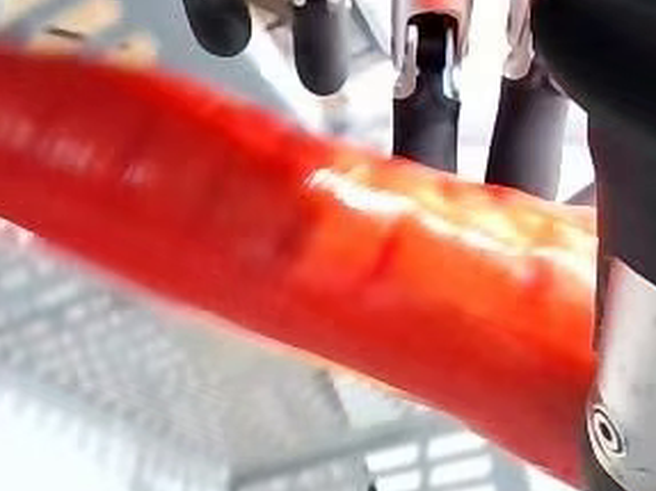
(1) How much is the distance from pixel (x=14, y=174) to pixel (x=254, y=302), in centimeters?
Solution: 5.0 centimetres
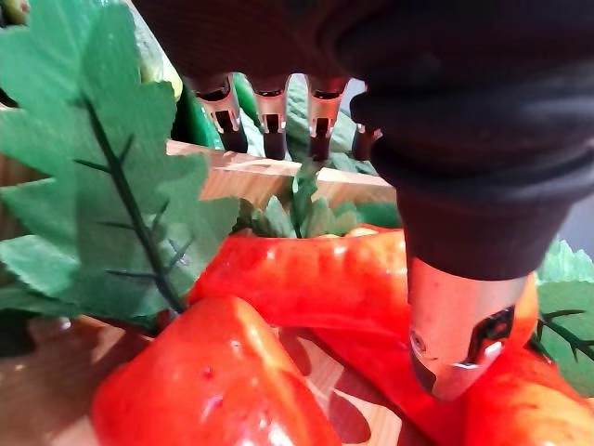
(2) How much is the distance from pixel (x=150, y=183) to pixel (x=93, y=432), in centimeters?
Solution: 8.5 centimetres
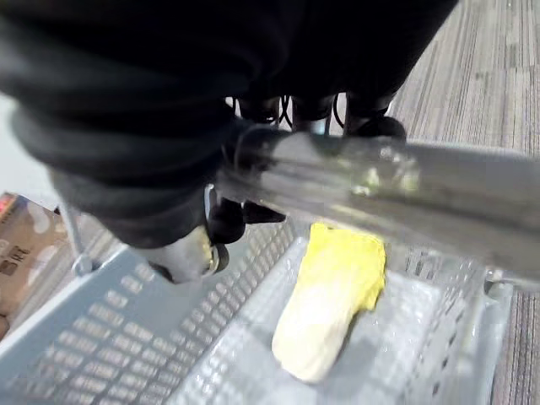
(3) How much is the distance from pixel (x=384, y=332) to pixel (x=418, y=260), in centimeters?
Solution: 9.7 centimetres
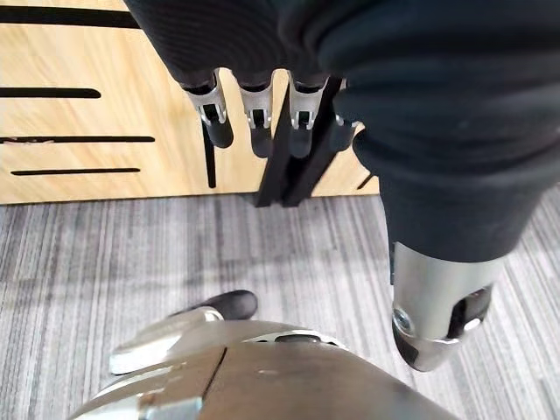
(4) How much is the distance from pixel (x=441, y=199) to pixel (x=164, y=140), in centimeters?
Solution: 44.5 centimetres
